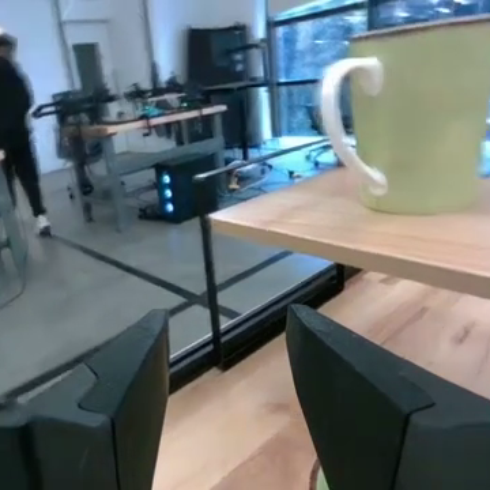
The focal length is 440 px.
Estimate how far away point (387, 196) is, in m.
0.305
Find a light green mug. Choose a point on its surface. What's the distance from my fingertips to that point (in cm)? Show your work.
Where the fingertips would meet: at (226, 327), depth: about 11.0 cm
Light green mug: at (423, 67), depth: about 26.2 cm
Forward = object depth - fingertip depth = 26.2 - 11.0 = 15.2 cm
Right of the fingertips: about 13.3 cm
Down from the fingertips: about -12.9 cm
Straight-line distance = sqrt(forward^2 + right^2 + down^2) = sqrt(15.2^2 + 13.3^2 + (-12.9)^2) = 24.0 cm
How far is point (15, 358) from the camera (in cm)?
204.3
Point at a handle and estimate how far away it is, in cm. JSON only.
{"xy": [366, 66], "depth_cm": 27.5}
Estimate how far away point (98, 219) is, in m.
4.052
